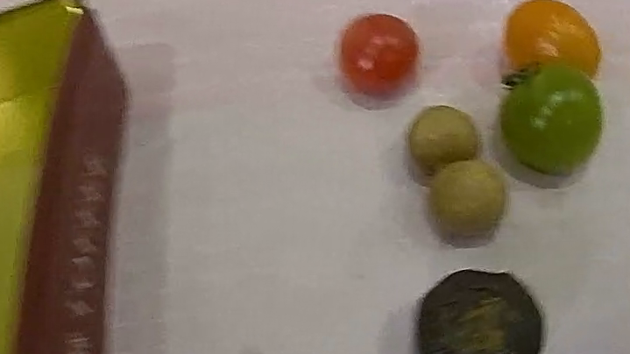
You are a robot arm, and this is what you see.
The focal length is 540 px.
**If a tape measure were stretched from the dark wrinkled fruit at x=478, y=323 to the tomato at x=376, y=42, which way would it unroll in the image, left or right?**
left

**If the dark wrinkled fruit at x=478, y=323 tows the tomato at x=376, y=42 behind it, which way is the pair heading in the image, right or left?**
right

